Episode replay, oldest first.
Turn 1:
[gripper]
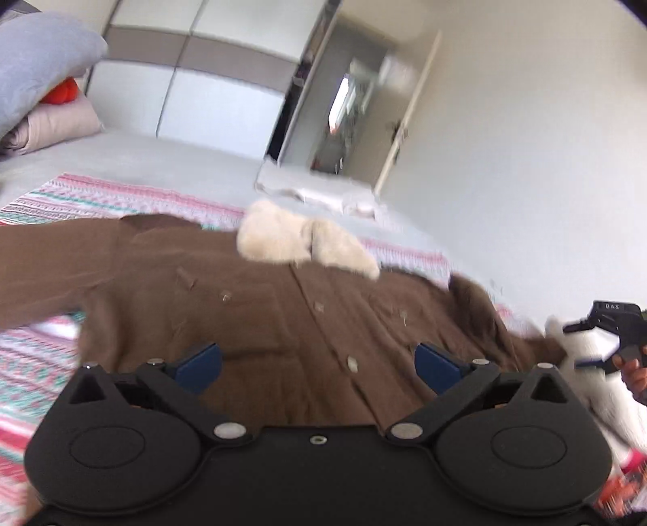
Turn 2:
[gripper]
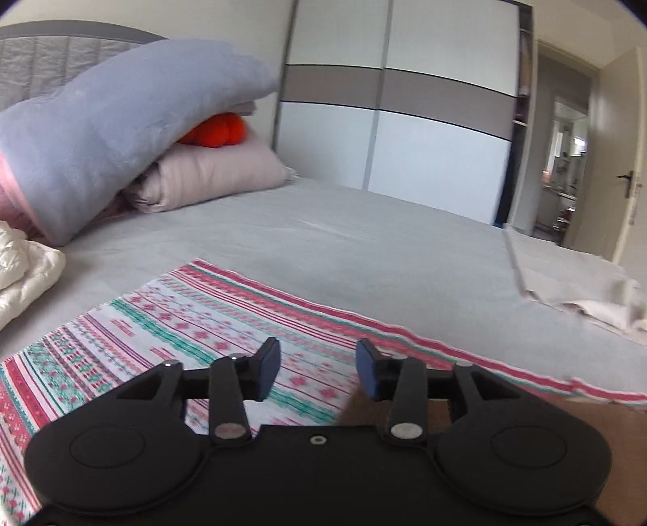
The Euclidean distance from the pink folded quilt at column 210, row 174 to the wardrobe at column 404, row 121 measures 54.2 inches.
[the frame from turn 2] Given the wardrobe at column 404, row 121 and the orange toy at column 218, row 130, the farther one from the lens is the wardrobe.
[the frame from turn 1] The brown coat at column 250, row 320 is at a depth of 12.4 inches.
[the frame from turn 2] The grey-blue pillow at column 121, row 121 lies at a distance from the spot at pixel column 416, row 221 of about 31.0 inches.
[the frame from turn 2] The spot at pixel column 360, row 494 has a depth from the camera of 1.7 inches.
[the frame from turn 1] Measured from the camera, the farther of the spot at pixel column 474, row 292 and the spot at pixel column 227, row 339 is the spot at pixel column 474, row 292.
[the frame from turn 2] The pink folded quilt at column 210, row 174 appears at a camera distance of 27.1 inches.
